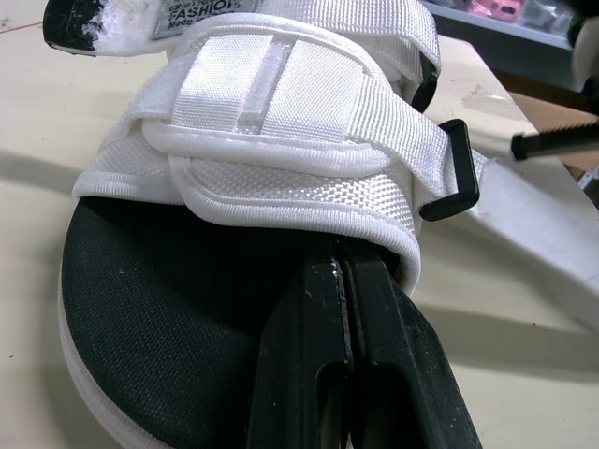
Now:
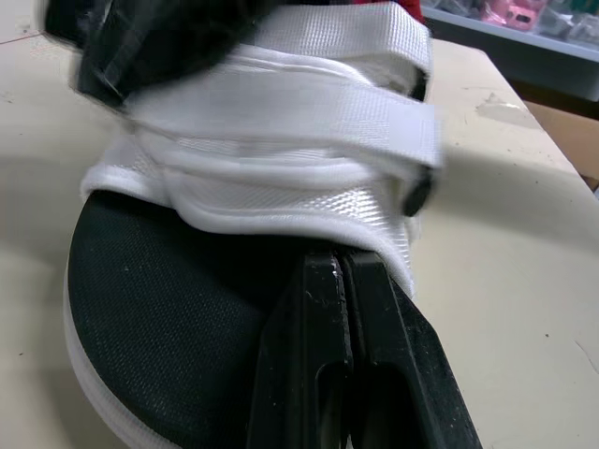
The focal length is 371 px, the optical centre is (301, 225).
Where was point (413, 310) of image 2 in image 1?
on the gripper
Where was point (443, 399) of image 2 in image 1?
on the gripper
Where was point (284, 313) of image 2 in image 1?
on the gripper
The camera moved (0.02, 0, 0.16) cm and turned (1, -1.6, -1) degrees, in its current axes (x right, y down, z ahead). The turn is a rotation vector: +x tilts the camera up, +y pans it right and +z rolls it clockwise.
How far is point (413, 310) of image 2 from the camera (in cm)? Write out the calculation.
Match in image 1: it moves with the camera, so can't triangulate
Depth ≈ 6.7 cm
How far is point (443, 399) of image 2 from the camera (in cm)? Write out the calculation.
Match in image 1: it moves with the camera, so can't triangulate
Depth ≈ 5.4 cm
